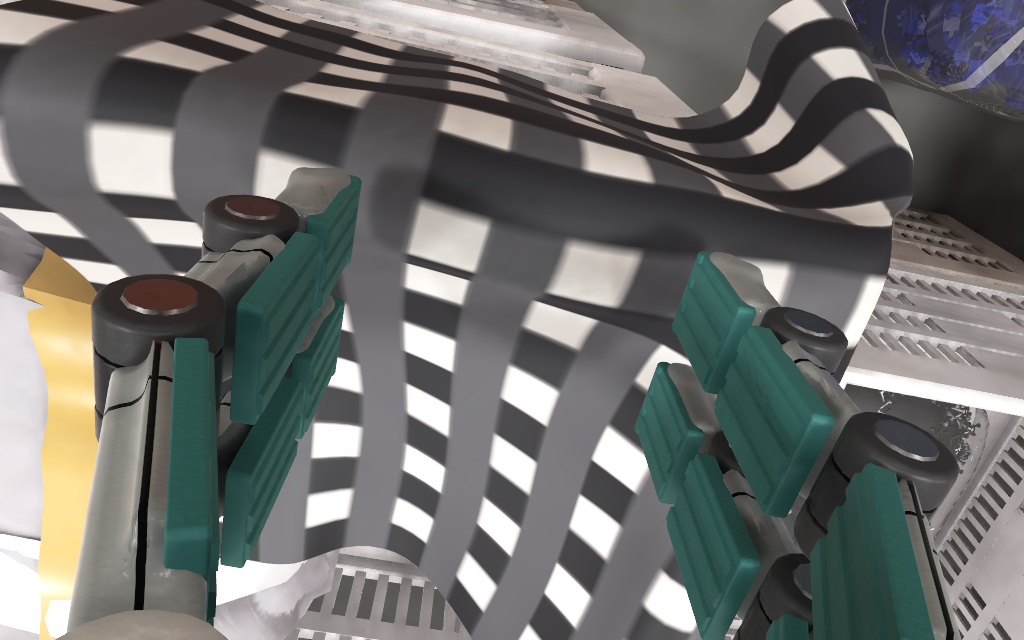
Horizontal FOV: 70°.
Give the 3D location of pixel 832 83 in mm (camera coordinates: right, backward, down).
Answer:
(104, -238, -77)

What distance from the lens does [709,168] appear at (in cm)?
23.1

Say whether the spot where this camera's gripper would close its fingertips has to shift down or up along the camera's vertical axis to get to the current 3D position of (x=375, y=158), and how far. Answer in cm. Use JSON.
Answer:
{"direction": "up", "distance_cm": 4.3}

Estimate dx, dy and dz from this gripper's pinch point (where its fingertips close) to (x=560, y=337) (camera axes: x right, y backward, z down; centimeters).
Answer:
(1.5, -6.7, -0.1)

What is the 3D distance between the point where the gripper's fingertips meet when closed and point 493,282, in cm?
4.3

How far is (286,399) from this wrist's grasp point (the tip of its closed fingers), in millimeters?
45

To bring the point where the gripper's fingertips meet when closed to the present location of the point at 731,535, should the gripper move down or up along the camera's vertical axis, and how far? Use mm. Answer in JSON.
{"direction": "down", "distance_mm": 29}

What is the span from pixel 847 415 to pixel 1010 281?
0.881m

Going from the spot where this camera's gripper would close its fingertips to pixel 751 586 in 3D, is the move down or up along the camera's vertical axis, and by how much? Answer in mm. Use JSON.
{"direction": "down", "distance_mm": 39}

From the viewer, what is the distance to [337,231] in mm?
132

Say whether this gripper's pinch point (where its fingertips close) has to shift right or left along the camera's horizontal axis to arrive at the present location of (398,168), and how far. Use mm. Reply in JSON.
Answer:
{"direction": "left", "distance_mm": 25}

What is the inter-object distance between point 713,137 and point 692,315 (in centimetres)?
14.1

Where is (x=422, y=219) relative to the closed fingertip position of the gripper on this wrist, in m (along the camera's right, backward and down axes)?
(-0.020, -0.022, -0.029)

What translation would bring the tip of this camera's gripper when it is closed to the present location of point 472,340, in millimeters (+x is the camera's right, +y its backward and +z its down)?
(-12, -80, 0)

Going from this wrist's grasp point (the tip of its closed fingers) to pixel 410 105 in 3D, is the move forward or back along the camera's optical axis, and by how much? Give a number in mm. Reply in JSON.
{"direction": "forward", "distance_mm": 30}

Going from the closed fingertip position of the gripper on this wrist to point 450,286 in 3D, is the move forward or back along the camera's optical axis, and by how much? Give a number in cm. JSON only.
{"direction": "forward", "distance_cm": 6.0}

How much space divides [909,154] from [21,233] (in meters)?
0.308

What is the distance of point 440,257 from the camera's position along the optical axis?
0.179 m

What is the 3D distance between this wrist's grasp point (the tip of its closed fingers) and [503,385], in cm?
9.2

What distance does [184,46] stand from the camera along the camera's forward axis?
0.183 meters
